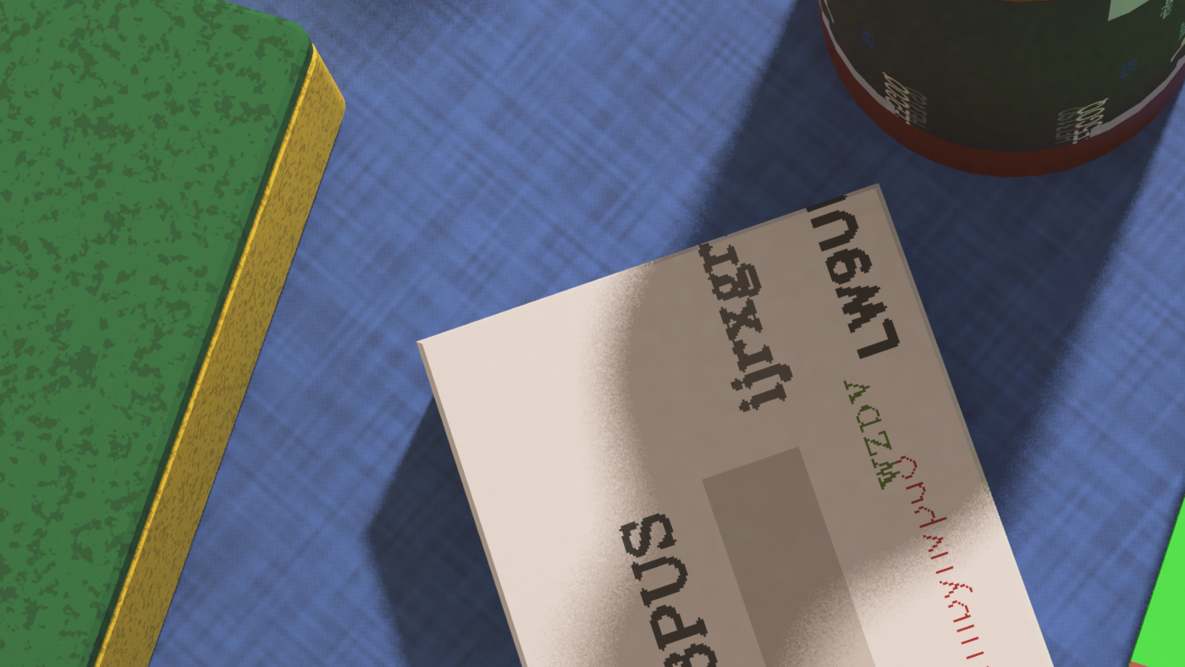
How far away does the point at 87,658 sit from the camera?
0.52 metres

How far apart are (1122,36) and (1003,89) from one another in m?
0.02

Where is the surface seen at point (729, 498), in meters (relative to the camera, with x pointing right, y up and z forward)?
(0.020, -0.024, 0.522)

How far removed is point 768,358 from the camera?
20.70 inches

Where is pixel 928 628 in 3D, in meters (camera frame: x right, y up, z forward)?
(0.048, -0.042, 0.515)

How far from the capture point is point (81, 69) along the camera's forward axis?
536 millimetres

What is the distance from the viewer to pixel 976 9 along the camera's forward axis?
0.48 meters

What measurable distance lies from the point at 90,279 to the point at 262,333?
0.04 m

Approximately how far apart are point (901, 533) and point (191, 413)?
0.344 feet

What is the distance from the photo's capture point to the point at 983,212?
0.56m

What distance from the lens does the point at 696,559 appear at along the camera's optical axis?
521 mm

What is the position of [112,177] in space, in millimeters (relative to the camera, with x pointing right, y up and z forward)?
(-70, 23, 532)

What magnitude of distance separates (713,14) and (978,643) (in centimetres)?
11.3

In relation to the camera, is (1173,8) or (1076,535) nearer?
(1173,8)

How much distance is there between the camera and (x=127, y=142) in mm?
533

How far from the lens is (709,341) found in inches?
20.76

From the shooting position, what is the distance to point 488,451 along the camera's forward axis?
1.728 feet

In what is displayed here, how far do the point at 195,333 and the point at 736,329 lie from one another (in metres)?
0.08

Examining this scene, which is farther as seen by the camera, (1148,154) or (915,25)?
(1148,154)

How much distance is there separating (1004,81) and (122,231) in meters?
0.13
